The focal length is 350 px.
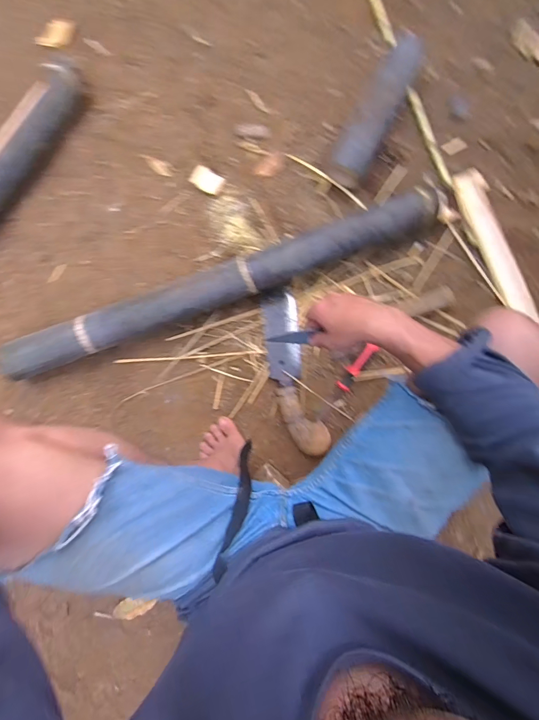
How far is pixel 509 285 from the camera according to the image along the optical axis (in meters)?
0.726

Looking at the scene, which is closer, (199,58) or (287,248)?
(287,248)

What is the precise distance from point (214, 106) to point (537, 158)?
28.06 inches

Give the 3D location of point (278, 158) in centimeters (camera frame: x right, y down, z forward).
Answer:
(2.0, -46.2, 80.8)

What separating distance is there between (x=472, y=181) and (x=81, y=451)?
85.8 centimetres

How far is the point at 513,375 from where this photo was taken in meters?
0.380

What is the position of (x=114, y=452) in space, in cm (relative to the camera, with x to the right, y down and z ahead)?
(-18.0, 10.7, 40.8)

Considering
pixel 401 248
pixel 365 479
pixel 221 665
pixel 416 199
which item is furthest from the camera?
pixel 401 248

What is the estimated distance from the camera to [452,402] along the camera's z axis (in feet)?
1.271

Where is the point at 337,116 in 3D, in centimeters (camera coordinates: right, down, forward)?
(15.2, -54.5, 78.8)

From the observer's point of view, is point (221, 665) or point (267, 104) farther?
point (267, 104)

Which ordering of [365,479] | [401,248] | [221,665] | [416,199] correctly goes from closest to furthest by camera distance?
[221,665] < [365,479] < [416,199] < [401,248]

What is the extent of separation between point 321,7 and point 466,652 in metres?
1.178

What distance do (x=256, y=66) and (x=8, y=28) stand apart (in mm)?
587

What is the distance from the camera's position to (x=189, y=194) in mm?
802

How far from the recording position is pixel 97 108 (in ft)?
2.575

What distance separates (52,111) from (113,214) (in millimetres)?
219

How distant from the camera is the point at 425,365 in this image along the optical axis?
1.285 feet

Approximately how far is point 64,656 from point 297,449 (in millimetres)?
663

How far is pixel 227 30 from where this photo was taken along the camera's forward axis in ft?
2.663

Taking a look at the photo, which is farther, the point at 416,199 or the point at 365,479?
the point at 416,199

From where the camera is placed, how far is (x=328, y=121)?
0.793 meters

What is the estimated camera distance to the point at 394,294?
0.770 m
